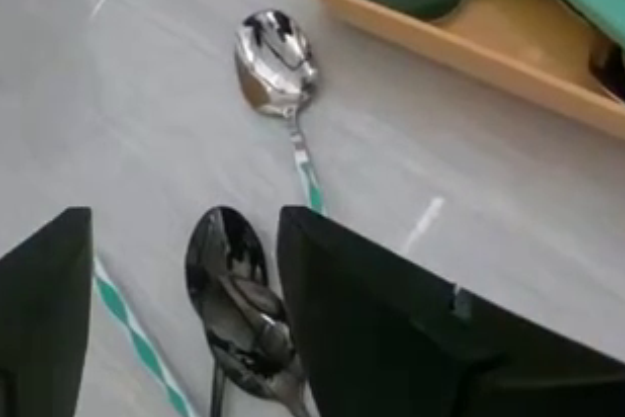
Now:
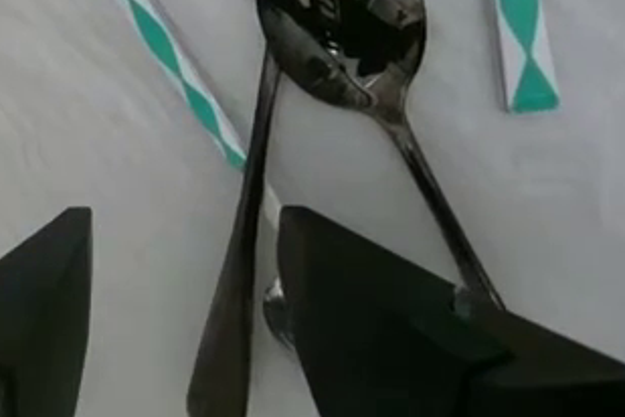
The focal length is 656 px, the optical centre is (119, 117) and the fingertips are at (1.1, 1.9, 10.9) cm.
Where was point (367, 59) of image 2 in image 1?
[273, 368]
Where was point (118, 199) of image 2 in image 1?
out of view
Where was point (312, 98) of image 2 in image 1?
[246, 393]
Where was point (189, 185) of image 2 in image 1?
out of view
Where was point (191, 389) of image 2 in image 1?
out of view
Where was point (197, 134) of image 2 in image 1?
out of view
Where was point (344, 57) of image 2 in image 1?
[255, 366]
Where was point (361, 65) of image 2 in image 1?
[263, 370]
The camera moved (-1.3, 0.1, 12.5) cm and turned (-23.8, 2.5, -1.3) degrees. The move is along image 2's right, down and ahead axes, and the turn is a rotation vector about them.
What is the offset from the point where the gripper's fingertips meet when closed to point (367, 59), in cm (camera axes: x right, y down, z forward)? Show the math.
In image 1: (273, 368)
Lens distortion: small
Corrected for the turn = (273, 368) rotated by (23.8, -2.5, 1.3) degrees = (231, 86)
Shift in x = 231 - 367 = -136 px
Pixels from centre = 231 - 119 = 112 px
Depth = (focal length · move right - pixels from centre · move ahead) / shift = (656 · (-1.3) - 112 · 12.5) / (-136) = (-852.8 - 1400) / (-136) = -2252.8 / (-136) = 16.6 cm
Right of the camera = (x - centre x) · depth / focal length = (367 - 119) · 16.6 / 656 = 6.3 cm
Down from the camera = (y - centre y) · depth / focal length = (59 - 117) · 16.6 / 656 = -1.5 cm
Offset = (right, down, depth) - fingertips = (6.3, -1.5, 16.6) - (1.1, 1.9, 10.9) = (5.2, -3.4, 5.7) cm
Is that point where the fingertips would close? no
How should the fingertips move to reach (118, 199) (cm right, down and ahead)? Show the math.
In image 1: out of view, so can't triangulate
Depth by eye ≈ 20.3 cm
Right of the camera = (x - centre x) · depth / focal length = (118 - 119) · 20.3 / 656 = 0.0 cm
Down from the camera = (y - centre y) · depth / focal length = (199 - 117) · 20.3 / 656 = 2.5 cm
Offset = (right, down, depth) - fingertips = (0.0, 2.5, 20.3) - (1.1, 1.9, 10.9) = (-1.1, 0.6, 9.4) cm
Is that point where the fingertips would close? no
